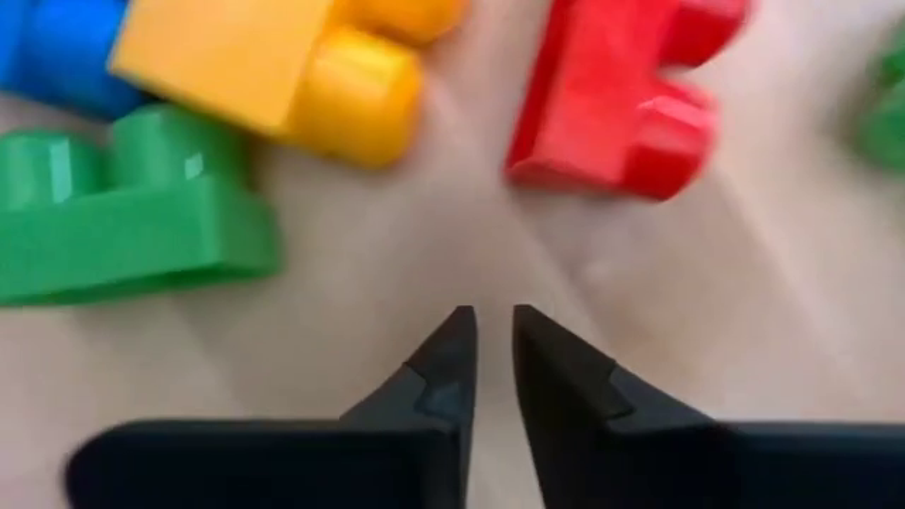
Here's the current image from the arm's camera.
For the gripper to line itself up with the yellow block at (269, 57), does it need to move left or right? left
So in this shot, is the yellow block at (269, 57) right or left of the red block at (621, 92)? left
Could you check whether the green block at (127, 212) is right or left of the gripper in this image? left
Which direction in the image, down or up, should the red block at (621, 92) be moved toward the green block at (127, 212)? down
Is the yellow block at (269, 57) down or up from the green block at (127, 212) as it appears in the image? up
